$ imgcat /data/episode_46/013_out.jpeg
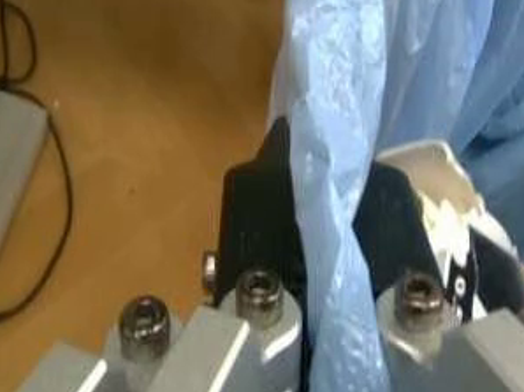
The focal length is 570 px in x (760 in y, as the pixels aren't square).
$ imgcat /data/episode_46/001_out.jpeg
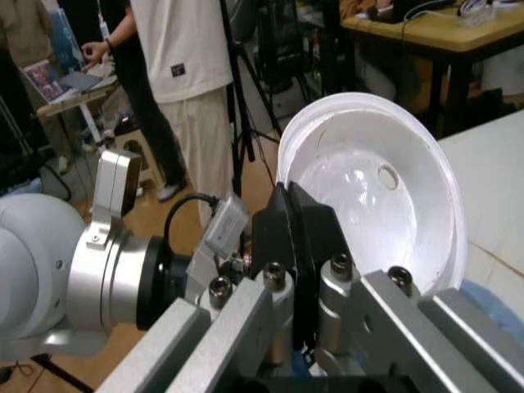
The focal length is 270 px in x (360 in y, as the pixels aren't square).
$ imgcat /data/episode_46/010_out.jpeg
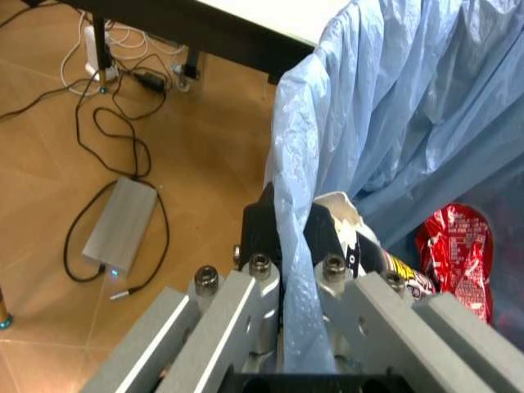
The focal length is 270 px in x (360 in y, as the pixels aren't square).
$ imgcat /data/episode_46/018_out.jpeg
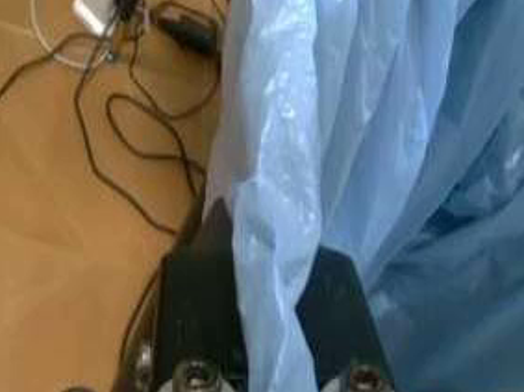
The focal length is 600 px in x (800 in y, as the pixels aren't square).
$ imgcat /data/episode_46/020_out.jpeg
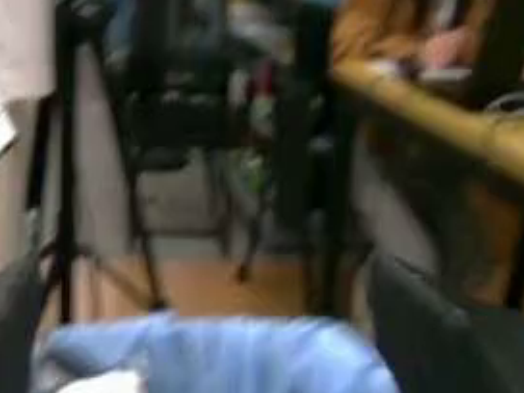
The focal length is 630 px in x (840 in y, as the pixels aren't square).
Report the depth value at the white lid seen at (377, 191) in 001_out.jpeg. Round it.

0.18 m

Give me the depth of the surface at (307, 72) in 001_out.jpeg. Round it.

2.54 m

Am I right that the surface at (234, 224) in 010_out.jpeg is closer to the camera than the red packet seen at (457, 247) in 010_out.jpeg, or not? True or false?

false

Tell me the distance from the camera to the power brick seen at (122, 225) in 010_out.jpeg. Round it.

0.85 m

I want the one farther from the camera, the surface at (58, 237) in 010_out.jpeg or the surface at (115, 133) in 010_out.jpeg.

the surface at (115, 133) in 010_out.jpeg

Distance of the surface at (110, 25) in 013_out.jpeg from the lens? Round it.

1.11 m

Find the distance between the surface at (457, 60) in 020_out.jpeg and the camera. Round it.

1.66 m

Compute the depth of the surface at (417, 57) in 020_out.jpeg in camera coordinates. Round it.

1.70 m

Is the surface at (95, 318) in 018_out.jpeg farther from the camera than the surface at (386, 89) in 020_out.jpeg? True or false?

false

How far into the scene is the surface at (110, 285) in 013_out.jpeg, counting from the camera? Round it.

0.88 m

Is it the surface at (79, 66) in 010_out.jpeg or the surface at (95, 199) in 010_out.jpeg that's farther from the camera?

the surface at (79, 66) in 010_out.jpeg

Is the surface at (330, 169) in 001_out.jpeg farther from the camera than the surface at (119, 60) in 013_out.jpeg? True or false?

false

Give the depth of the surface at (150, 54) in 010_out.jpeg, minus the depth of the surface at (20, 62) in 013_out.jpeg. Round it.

0.27 m

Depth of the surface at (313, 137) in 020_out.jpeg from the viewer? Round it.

1.83 m

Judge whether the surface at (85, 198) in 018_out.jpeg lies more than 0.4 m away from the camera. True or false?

true

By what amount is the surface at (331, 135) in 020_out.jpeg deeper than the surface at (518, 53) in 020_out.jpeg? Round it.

0.43 m

